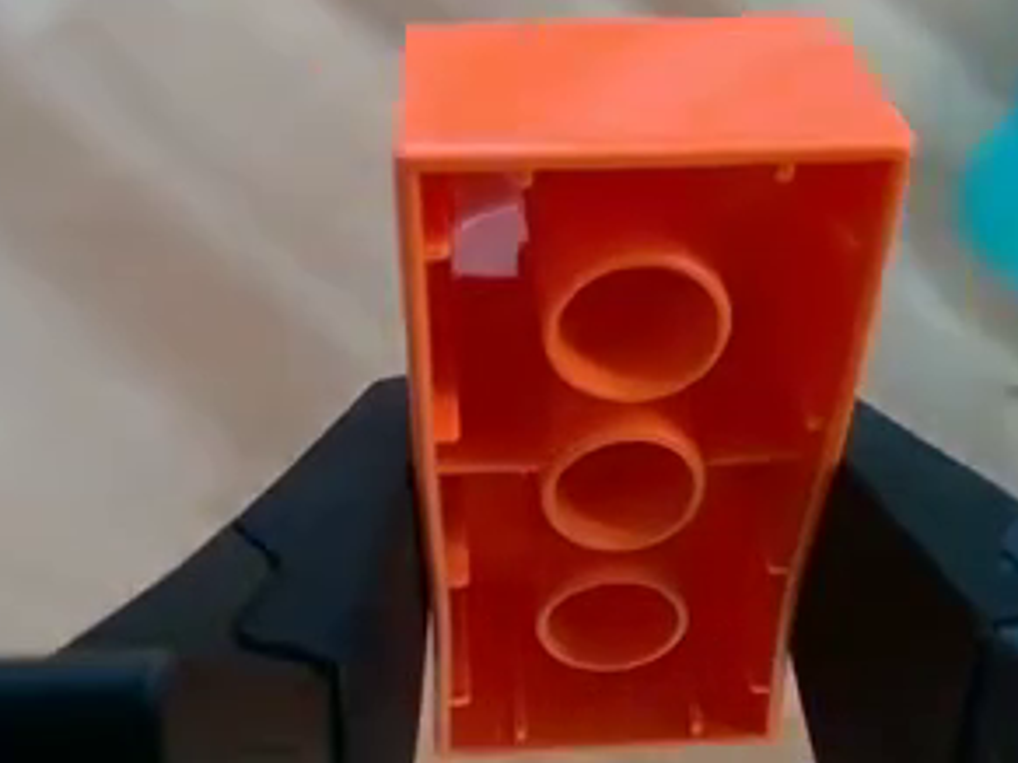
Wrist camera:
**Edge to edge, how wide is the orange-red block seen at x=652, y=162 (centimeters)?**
approx. 3.1 centimetres

